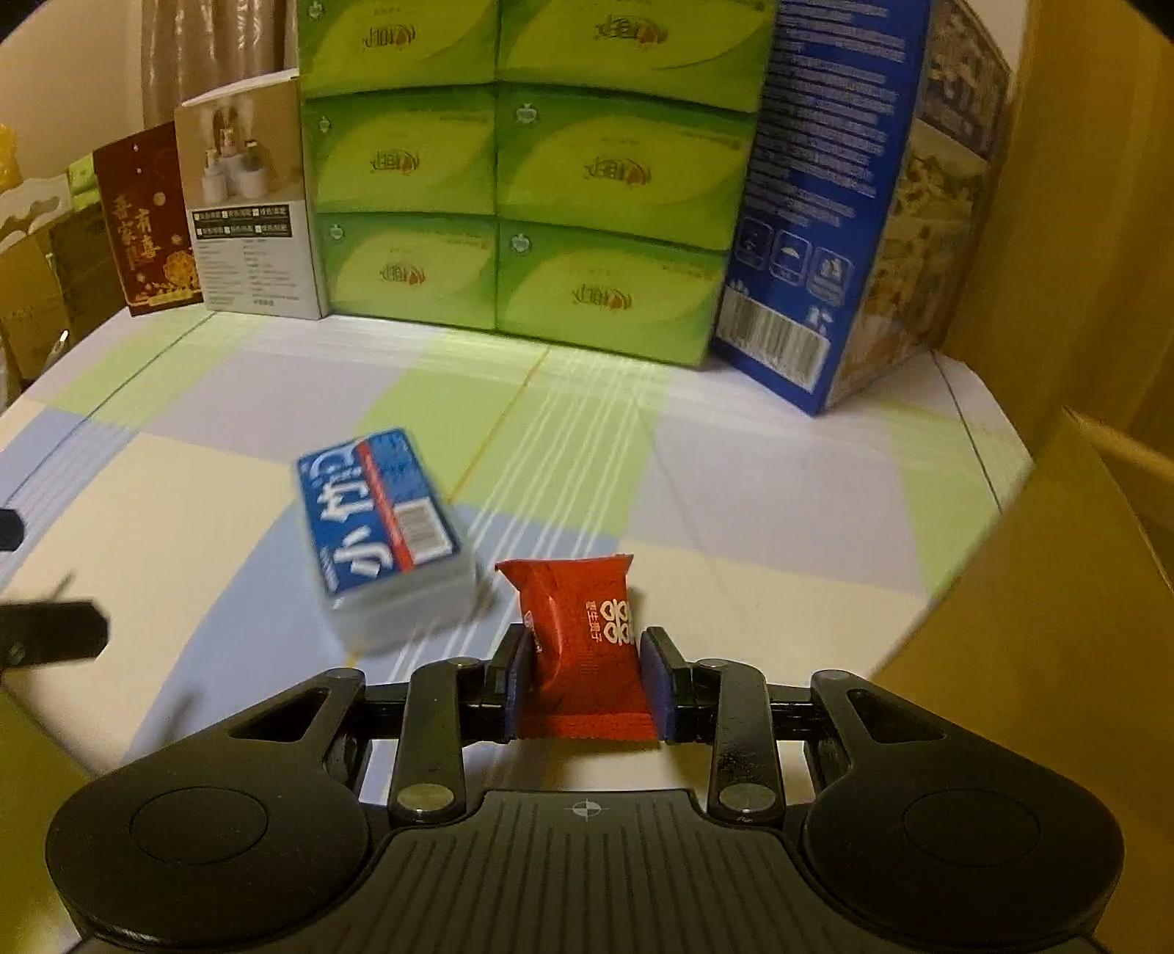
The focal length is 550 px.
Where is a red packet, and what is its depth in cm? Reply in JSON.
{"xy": [582, 646], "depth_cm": 13.1}
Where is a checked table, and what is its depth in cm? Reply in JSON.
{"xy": [770, 470], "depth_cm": 26.0}
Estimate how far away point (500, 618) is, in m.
0.19
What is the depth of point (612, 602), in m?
0.14
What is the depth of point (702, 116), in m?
0.21
